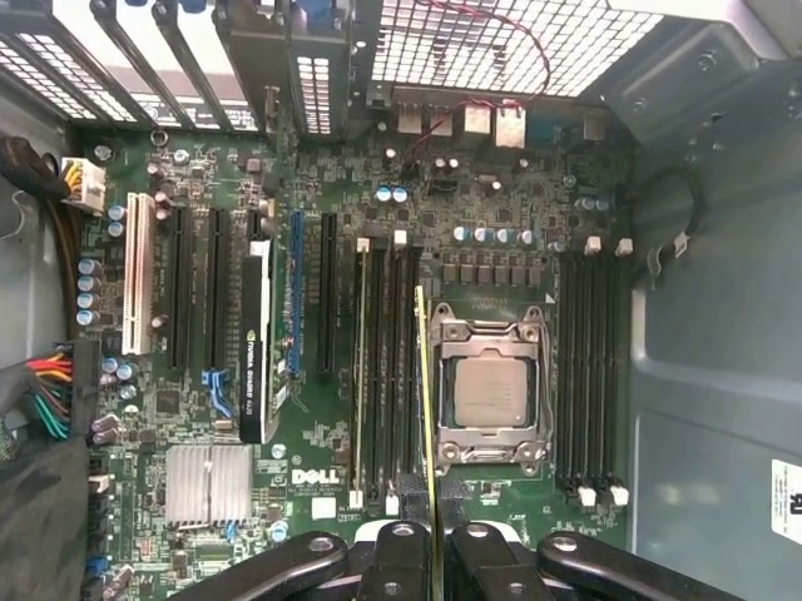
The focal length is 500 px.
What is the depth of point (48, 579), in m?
0.216
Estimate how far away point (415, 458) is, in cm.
29.1
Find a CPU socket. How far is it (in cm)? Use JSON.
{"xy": [491, 363], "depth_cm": 29.1}
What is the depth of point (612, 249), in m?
0.294
